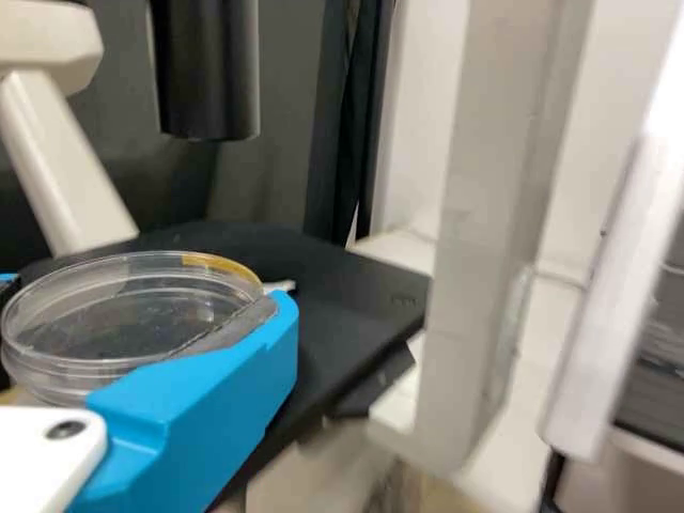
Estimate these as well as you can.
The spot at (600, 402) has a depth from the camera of nineteen centimetres.
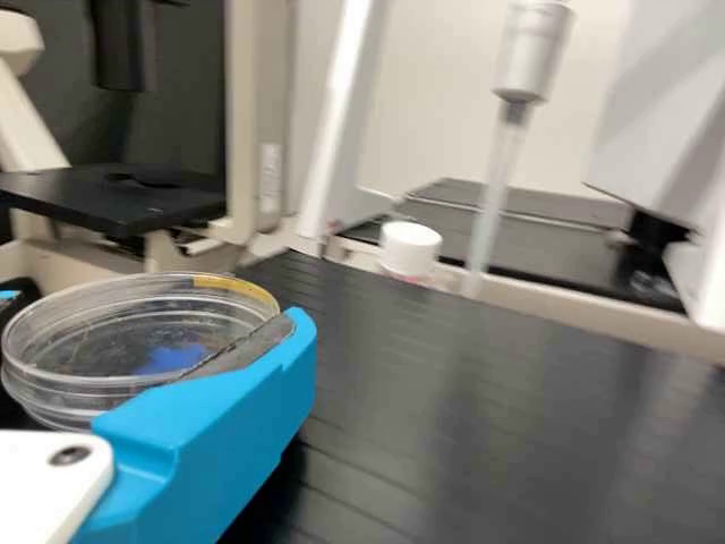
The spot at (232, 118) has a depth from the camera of thirty-six centimetres.
